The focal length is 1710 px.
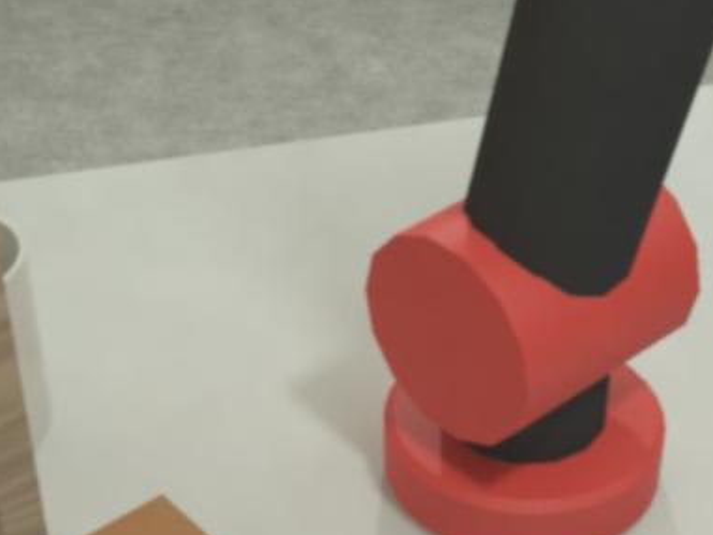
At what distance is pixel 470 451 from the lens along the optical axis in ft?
2.46

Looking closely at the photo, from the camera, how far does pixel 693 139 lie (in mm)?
1022

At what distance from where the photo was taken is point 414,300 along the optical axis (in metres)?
0.71

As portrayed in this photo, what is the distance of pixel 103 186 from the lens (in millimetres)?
991

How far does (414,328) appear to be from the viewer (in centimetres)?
71.6

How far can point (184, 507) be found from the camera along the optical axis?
77.1 cm
